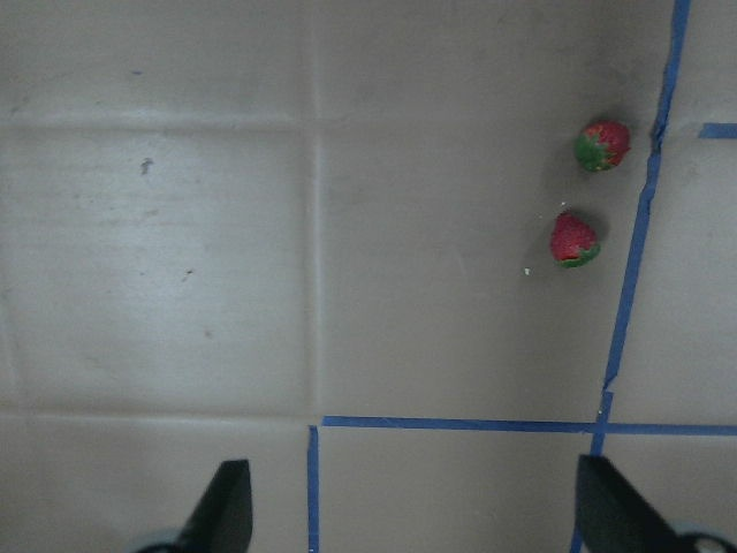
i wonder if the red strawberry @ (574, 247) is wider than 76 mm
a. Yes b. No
b
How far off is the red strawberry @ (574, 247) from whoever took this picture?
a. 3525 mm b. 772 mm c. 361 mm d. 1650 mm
c
